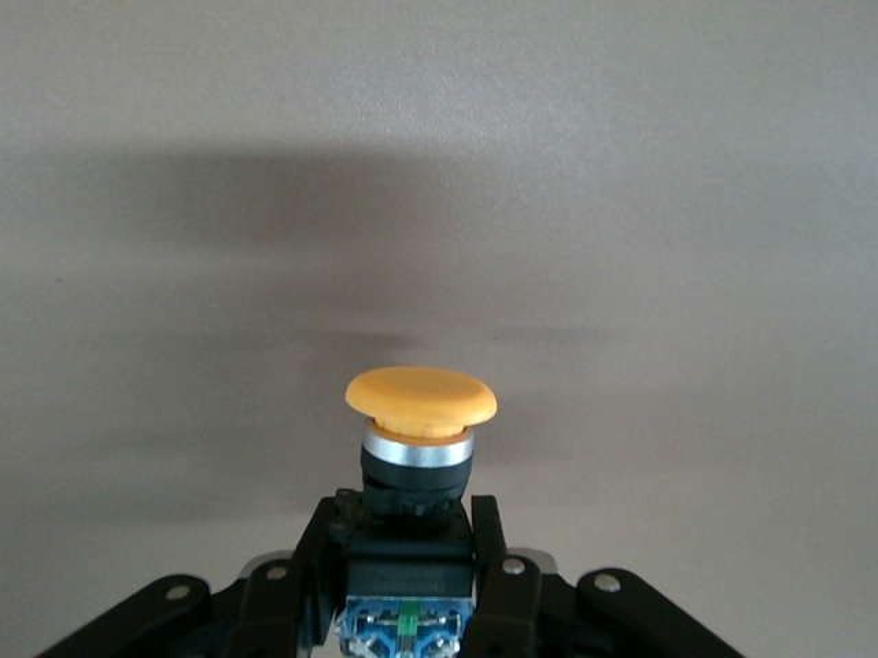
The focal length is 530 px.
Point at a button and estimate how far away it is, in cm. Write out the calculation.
Position in the image: (413, 400)
Endpoints: (346, 394), (496, 411)
Size in pixels = sqrt((496 - 346)**2 + (411 - 394)**2) = 151 px
Real size ~ 3.9 cm
Depth = focal length * real size / size in pixels = 530 * 3.9 / 151 = 13.7 cm
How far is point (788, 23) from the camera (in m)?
0.176
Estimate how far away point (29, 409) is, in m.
0.191
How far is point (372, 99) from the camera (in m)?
0.171
